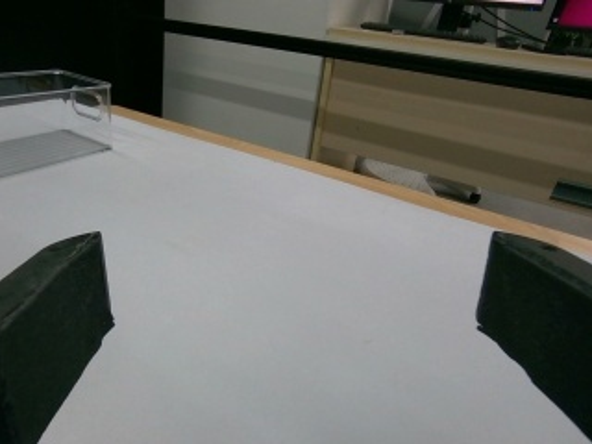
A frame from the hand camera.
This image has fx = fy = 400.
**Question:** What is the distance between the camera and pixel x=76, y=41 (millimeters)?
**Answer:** I'd estimate 1142 mm.

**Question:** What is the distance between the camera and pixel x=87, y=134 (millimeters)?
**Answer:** I'd estimate 418 mm.

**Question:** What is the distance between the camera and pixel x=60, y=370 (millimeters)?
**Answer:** I'd estimate 69 mm.

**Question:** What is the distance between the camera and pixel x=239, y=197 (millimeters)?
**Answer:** I'd estimate 387 mm.

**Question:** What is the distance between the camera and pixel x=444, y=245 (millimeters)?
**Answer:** I'd estimate 357 mm.

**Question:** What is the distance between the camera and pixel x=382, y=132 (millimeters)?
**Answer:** I'd estimate 1481 mm.

